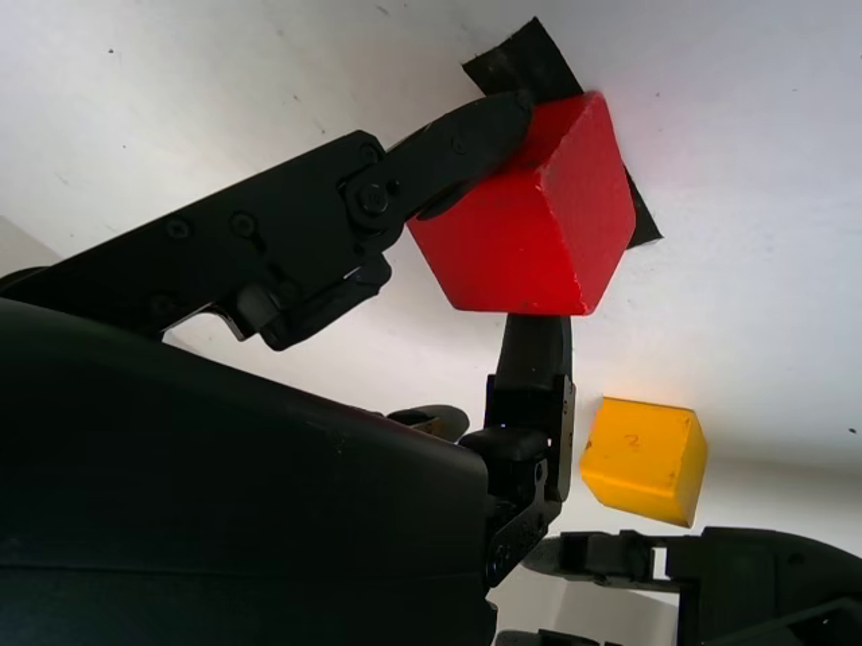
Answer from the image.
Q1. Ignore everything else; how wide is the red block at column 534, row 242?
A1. 6.6 cm

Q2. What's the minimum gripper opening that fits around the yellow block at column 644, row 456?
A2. 6.2 cm

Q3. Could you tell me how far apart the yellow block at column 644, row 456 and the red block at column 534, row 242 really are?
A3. 17.7 cm

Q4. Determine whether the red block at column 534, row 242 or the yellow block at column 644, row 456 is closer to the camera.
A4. The red block

